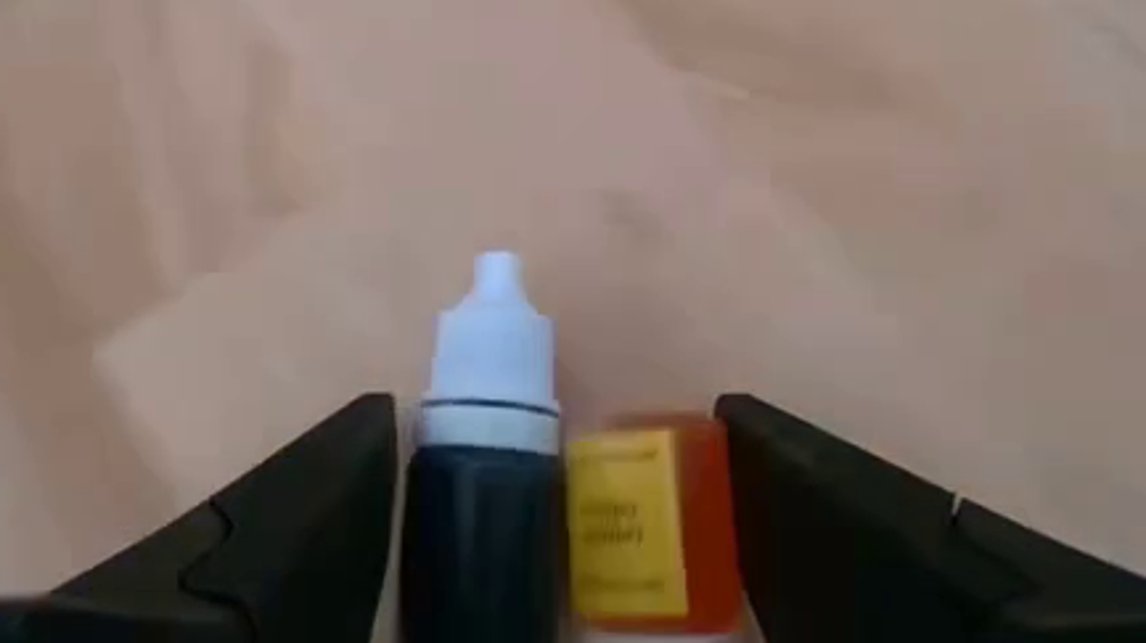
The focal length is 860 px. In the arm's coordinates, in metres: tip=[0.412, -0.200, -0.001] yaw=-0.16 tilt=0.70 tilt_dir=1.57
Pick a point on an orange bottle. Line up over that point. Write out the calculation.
Orange bottle: at (633, 527)
Where the gripper would land: (559, 440)
Error right in the picture: about 0.009 m
Error up in the picture: about -0.012 m
Picture right, in the arm's axes = (cos(yaw), sin(yaw)) = (cos(-0.16), sin(-0.16)) = (0.987, -0.159)
Picture up, in the arm's axes = (-sin(yaw), cos(yaw)) = (0.159, 0.987)
Move = error right * picture right + error up * picture up = 0.009 * (0.987, -0.159) + (-0.012) * (0.159, 0.987) = (0.007, -0.013) m
New position = tip + move = (0.412, -0.200) + (0.007, -0.013) = (0.419, -0.213) m
Distance to move = sqrt(0.007^2 + (-0.013)^2) = 0.015 m
Lined up before the move (within 0.02 m)? 0.015 < 0.02, so yes
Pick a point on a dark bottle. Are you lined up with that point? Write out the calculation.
Dark bottle: at (480, 535)
Where the gripper would land: (559, 440)
Error right in the picture: about -0.008 m
Error up in the picture: about -0.012 m
Picture right, in the arm's axes = (cos(yaw), sin(yaw)) = (cos(-0.16), sin(-0.16)) = (0.987, -0.159)
Picture up, in the arm's axes = (-sin(yaw), cos(yaw)) = (0.159, 0.987)
Move = error right * picture right + error up * picture up = -0.008 * (0.987, -0.159) + (-0.012) * (0.159, 0.987) = (-0.010, -0.011) m
New position = tip + move = (0.412, -0.200) + (-0.010, -0.011) = (0.402, -0.211) m
Distance to move = sqrt((-0.010)^2 + (-0.011)^2) = 0.015 m
Lined up (within 0.02 m)? 0.015 < 0.02, so yes
